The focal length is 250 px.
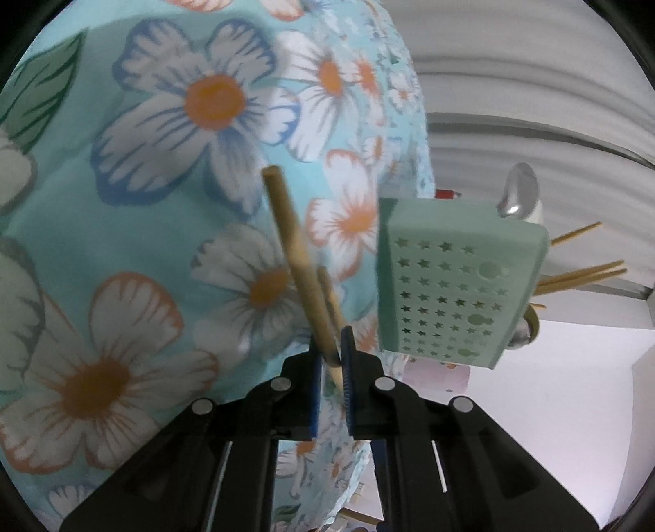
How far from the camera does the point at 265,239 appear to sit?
0.08m

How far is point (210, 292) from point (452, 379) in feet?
5.58

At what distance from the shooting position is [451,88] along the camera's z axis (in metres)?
0.70

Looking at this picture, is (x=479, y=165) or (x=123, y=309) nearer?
(x=123, y=309)

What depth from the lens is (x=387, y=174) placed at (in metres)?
0.19

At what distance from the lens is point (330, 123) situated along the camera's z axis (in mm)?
91

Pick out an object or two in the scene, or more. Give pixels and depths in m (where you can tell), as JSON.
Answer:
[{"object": "chopstick", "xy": [301, 282]}, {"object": "holder", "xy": [455, 282], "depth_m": 0.179}]

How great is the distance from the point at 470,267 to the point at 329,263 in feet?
0.36

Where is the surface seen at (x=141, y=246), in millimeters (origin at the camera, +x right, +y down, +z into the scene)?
(-43, -7, 46)

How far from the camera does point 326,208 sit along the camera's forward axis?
0.11 meters

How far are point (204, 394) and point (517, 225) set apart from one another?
0.649 feet

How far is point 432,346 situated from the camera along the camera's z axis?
0.816 feet

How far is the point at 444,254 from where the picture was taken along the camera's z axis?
0.17 metres

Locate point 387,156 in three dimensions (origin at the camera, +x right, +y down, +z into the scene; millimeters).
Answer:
(45, -92, 173)

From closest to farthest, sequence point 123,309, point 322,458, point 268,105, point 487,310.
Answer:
point 123,309 < point 268,105 < point 322,458 < point 487,310

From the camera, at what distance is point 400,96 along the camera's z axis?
201mm

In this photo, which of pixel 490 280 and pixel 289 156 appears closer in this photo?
pixel 289 156

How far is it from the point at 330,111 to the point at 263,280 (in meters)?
0.07
